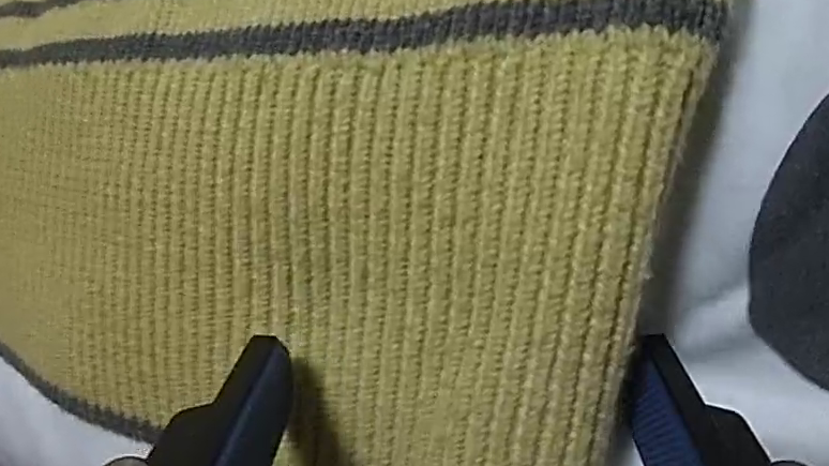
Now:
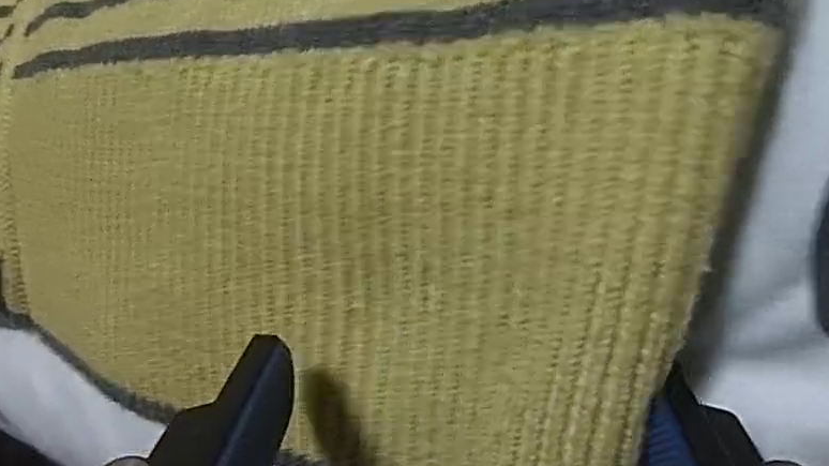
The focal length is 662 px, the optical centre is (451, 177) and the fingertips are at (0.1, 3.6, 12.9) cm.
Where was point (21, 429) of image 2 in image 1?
out of view
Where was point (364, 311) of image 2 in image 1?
[304, 316]
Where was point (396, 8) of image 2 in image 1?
[342, 15]
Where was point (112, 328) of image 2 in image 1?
[54, 330]
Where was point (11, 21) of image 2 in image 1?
out of view
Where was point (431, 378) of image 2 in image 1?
[368, 383]
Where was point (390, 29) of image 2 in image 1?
[334, 36]
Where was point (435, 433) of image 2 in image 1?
[374, 438]
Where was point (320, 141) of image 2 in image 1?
[264, 146]
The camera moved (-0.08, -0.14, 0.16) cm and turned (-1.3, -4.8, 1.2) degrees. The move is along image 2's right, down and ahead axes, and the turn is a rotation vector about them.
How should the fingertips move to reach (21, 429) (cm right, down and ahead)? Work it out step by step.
In image 1: out of view, so can't triangulate
Depth by eye ≈ 21.9 cm
Right of the camera ≈ -18.0 cm
Down from the camera ≈ 10.5 cm
From the fingertips = (right, down, depth) - fingertips = (-18.0, 10.5, 21.9) - (0.1, 3.6, 12.9) = (-18.1, 6.9, 9.0) cm
Between the fingers? no
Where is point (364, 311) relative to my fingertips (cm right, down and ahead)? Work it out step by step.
In image 1: (304, 316)
Lens distortion: too large to triangulate
Depth by eye ≈ 11.7 cm
Right of the camera = (x - centre x) · depth / focal length = (364 - 451) · 11.7 / 662 = -1.5 cm
Down from the camera = (y - centre y) · depth / focal length = (311 - 177) · 11.7 / 662 = 2.4 cm
From the fingertips = (right, down, depth) - fingertips = (-1.5, 2.4, 11.7) - (0.1, 3.6, 12.9) = (-1.6, -1.2, -1.2) cm
Between the fingers? maybe
